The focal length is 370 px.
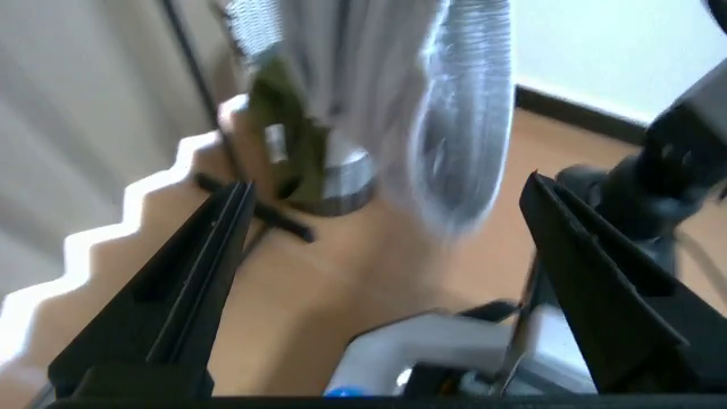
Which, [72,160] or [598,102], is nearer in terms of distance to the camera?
[72,160]

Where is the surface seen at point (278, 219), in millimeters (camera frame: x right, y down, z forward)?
(-209, 37, 954)

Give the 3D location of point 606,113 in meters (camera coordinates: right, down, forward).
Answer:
(0.744, -0.280, 1.108)

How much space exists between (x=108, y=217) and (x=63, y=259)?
0.130 meters

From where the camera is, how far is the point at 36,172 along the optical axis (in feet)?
2.373

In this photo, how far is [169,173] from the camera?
39.83 inches

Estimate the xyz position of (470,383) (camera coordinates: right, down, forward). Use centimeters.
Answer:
(18.5, 29.7, 61.3)

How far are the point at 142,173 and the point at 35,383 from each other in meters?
0.496

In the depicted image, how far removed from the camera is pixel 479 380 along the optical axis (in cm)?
60.8

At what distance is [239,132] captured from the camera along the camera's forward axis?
111.3cm

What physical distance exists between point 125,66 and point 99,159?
8.53 inches

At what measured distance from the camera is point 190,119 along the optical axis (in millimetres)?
1015

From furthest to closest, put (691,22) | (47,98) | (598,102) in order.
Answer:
(598,102) > (691,22) > (47,98)

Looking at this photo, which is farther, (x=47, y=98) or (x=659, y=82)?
(x=659, y=82)

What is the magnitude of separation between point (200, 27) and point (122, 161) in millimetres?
380

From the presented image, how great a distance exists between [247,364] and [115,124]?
1.994ft

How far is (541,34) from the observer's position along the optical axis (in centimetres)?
105.7

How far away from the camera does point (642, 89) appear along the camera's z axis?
1.021 metres

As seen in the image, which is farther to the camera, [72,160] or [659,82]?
[659,82]

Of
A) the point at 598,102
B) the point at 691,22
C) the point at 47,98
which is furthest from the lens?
the point at 598,102

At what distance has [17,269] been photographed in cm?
76.2

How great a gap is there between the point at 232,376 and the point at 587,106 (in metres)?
1.223

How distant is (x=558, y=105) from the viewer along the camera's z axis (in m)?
1.169
